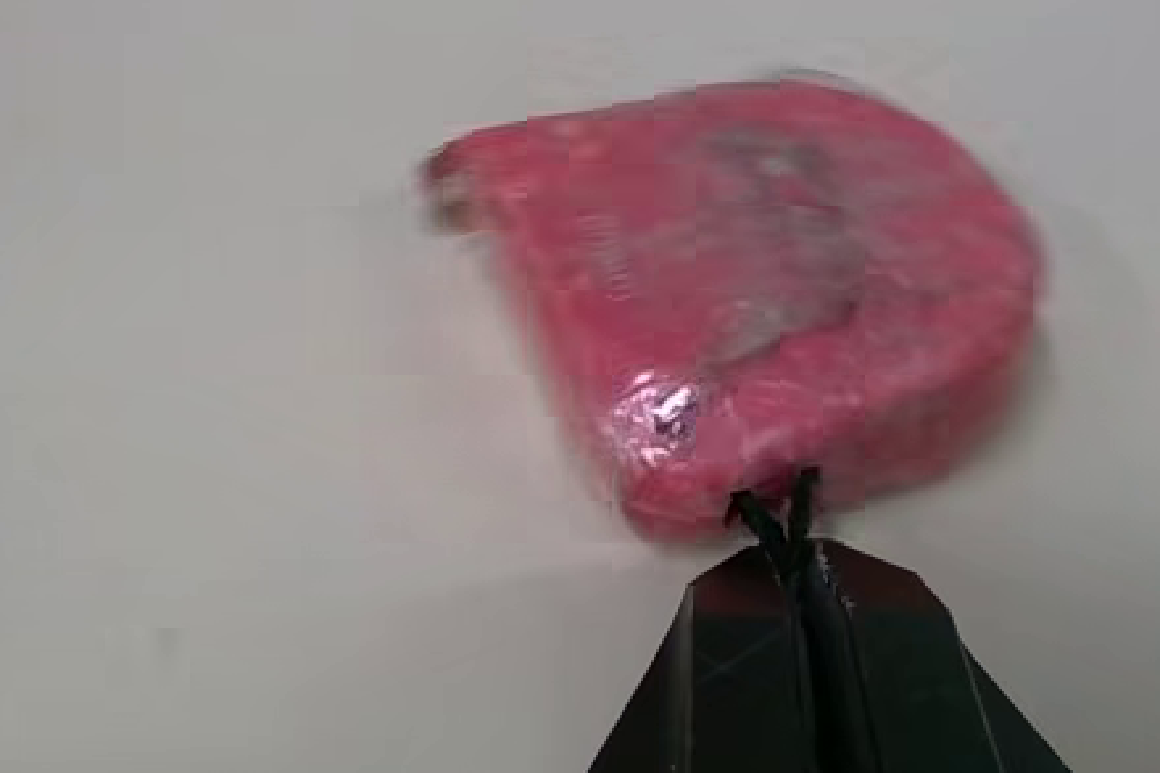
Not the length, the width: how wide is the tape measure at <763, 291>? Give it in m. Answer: 0.056 m
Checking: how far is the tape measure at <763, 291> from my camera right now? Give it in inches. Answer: 4.1 in
